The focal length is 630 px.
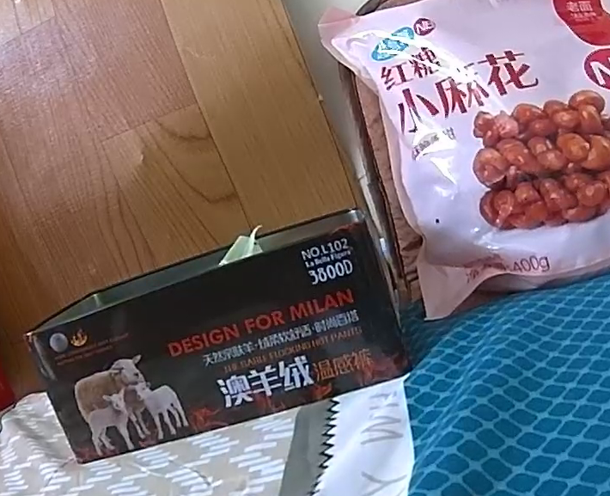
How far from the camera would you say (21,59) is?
50.1cm

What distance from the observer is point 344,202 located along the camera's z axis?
521mm

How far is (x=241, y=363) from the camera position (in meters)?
0.33

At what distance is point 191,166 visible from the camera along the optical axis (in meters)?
0.51

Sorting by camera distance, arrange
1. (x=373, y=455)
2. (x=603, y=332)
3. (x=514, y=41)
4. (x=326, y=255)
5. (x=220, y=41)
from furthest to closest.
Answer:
(x=220, y=41), (x=514, y=41), (x=326, y=255), (x=603, y=332), (x=373, y=455)

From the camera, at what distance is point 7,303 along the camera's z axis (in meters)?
0.55

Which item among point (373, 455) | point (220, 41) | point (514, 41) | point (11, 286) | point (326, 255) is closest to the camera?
point (373, 455)

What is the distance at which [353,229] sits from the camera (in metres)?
0.33

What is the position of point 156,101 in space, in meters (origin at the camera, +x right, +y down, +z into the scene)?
(-0.115, -0.119, 0.495)

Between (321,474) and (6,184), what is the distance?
1.366 ft

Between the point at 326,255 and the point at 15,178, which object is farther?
the point at 15,178

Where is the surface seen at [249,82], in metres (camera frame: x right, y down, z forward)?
(-0.041, -0.128, 0.485)

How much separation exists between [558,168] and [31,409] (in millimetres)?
428

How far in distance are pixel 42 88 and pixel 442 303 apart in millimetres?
368

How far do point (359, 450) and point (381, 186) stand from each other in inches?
11.29

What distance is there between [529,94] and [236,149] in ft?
0.76

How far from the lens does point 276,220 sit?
52.7 centimetres

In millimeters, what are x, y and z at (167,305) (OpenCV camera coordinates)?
(-72, 29, 331)

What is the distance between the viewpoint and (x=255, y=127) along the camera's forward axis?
0.50 metres

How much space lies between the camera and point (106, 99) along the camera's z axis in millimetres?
499

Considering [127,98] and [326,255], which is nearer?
[326,255]

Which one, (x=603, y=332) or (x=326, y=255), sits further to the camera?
(x=326, y=255)

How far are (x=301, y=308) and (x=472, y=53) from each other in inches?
8.11
